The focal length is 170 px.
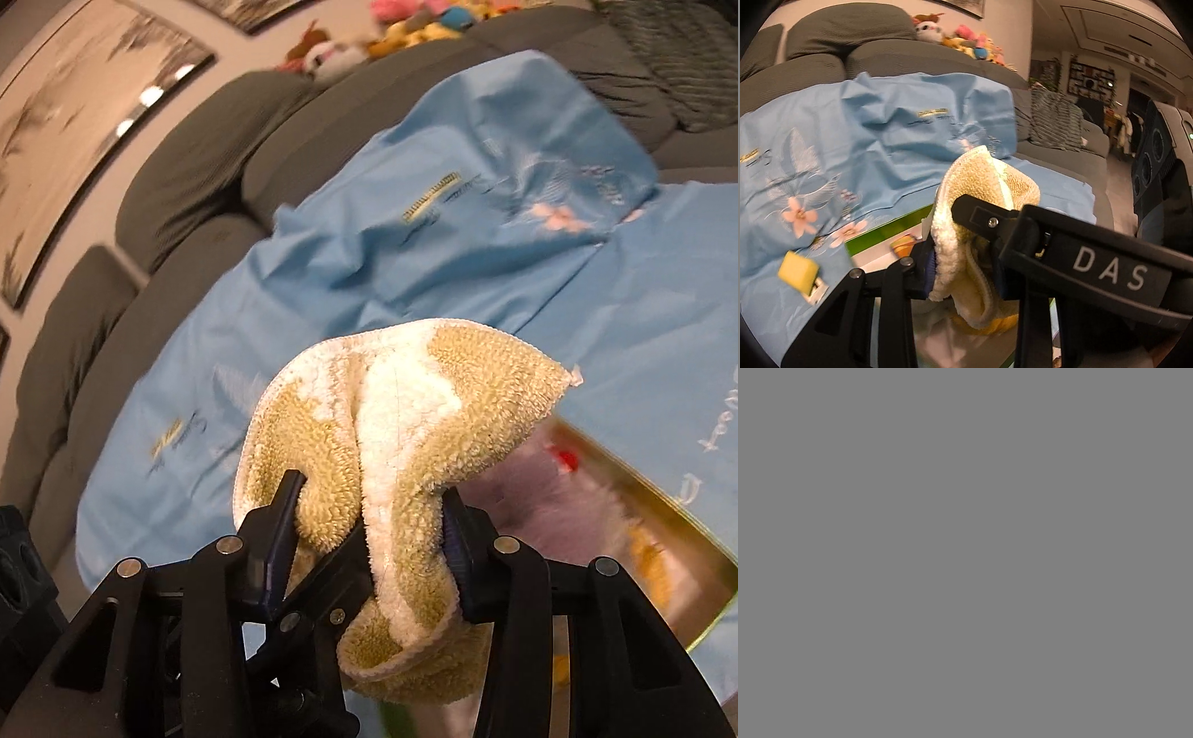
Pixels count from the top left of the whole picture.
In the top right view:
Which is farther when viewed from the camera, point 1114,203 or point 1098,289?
point 1114,203

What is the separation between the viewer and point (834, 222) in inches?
11.90

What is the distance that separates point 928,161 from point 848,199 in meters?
0.253

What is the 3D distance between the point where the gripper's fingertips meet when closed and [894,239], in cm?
21.0

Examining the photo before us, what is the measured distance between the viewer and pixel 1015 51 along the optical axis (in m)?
1.271

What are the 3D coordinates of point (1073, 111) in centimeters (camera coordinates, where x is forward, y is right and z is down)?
(99.0, 75.9, -52.5)

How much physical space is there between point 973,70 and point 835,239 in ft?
2.938

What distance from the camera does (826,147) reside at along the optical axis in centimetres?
26.1

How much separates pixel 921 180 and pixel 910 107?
0.678ft

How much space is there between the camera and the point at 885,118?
0.376 meters

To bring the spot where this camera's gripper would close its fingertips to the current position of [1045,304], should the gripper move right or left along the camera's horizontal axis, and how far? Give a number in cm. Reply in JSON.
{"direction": "right", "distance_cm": 3.2}

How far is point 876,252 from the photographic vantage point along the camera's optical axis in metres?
0.259

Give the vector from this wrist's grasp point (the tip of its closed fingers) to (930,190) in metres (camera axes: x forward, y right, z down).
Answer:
(0.355, -0.103, -0.020)

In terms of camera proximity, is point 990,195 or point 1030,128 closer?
point 990,195

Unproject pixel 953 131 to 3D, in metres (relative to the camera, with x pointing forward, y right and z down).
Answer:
(0.513, -0.042, -0.165)

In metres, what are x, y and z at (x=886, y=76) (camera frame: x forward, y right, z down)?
(0.449, -0.268, -0.361)

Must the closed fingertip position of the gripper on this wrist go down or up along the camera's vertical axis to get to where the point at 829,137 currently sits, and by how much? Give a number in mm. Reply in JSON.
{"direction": "up", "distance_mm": 132}

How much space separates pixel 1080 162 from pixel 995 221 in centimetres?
96.2

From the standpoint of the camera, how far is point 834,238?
11.51 inches

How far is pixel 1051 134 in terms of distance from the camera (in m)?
1.019

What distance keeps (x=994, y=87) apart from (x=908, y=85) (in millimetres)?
279

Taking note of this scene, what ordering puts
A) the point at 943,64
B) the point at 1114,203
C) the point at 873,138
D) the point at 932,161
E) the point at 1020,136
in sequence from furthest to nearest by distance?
1. the point at 1114,203
2. the point at 1020,136
3. the point at 943,64
4. the point at 932,161
5. the point at 873,138

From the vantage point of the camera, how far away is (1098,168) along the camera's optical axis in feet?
2.590

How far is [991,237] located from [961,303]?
7.1 centimetres

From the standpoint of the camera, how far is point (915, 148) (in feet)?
1.483

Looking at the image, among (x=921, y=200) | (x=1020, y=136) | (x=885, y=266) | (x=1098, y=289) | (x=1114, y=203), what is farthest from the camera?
(x=1114, y=203)
